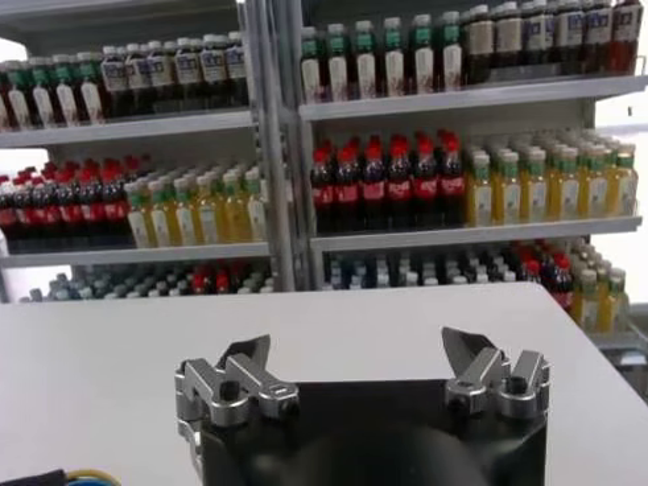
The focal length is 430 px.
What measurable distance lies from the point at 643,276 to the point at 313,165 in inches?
49.90

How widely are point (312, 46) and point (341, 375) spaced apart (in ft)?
3.06

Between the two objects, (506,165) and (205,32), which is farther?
(205,32)

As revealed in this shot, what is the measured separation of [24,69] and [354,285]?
43.92 inches

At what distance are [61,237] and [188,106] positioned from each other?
0.57 m

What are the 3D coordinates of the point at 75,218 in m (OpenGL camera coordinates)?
(-0.733, 0.072, -1.315)

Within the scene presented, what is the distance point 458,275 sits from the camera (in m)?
1.25

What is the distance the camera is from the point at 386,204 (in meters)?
1.19

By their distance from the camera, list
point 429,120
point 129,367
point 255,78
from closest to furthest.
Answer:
point 129,367, point 255,78, point 429,120

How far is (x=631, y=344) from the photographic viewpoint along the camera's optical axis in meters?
1.13

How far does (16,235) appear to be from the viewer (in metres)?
1.37

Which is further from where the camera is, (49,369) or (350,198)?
(350,198)

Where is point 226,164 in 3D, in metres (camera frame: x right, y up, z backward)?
(-0.318, 0.257, -1.436)

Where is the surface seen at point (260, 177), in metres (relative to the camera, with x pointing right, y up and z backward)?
(-0.157, 0.163, -1.095)

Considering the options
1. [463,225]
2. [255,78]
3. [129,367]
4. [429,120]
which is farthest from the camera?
[429,120]

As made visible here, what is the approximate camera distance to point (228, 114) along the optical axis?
1.15 meters

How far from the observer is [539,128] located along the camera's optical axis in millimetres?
1383

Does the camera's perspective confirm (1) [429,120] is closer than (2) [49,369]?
No

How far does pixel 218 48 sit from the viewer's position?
118.0 centimetres

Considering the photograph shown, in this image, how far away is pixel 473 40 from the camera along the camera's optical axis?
1073mm

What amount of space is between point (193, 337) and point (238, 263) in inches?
33.53

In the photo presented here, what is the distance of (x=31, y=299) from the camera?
144.7 cm

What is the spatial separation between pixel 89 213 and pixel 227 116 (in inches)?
20.44
